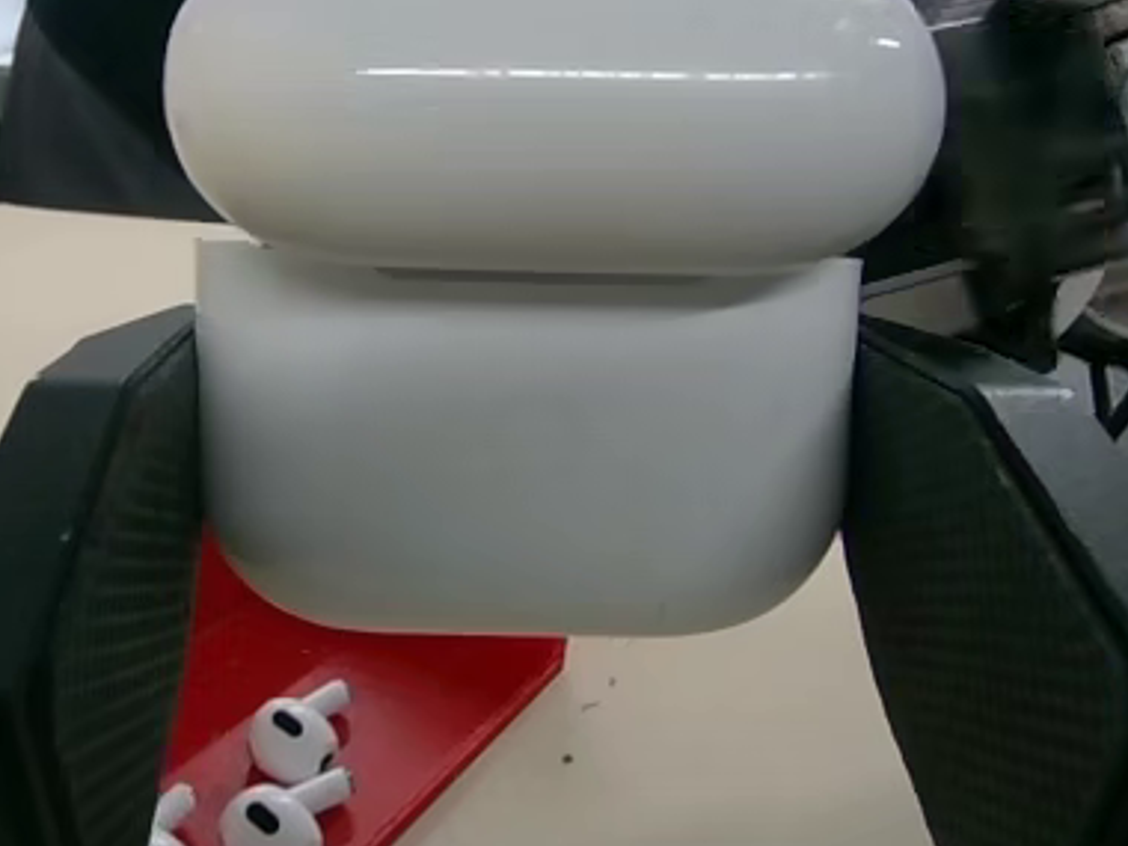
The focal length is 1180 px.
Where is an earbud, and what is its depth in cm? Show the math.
Position in the image: (271, 832)
Edge pixels: (237, 798), (322, 839)
Size in the image = √((322 - 237)² + (839 - 798)²) = 94 px
True size ≈ 1.7 cm
Distance = focal length × true size / size in the image = 1180 × 1.7 / 94 = 21.3 cm
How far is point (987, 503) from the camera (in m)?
0.070
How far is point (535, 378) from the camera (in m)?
0.083
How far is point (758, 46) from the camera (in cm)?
7.9
